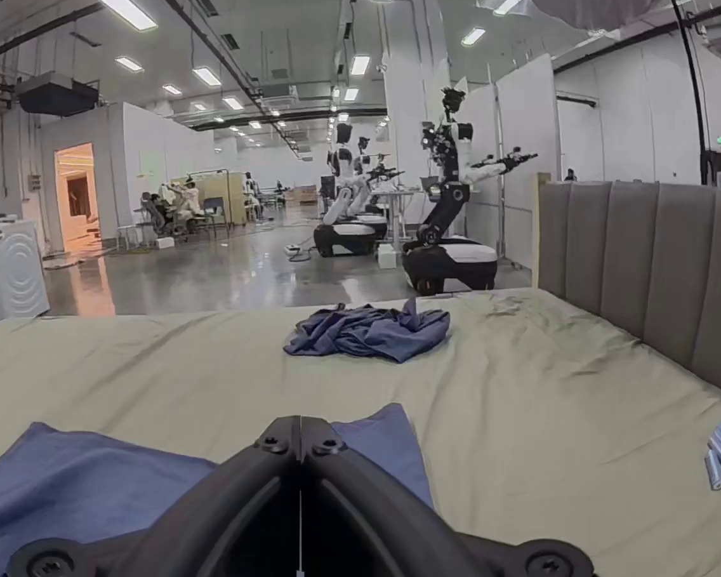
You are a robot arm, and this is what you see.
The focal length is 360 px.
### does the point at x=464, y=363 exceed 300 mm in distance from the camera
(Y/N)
Y.

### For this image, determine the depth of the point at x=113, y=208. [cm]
578.7 cm.

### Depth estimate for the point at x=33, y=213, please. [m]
5.118 m.

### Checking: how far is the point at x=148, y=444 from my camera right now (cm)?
42.5 cm.

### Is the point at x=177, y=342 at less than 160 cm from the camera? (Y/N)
Y.

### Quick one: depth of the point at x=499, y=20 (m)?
6.142 m.

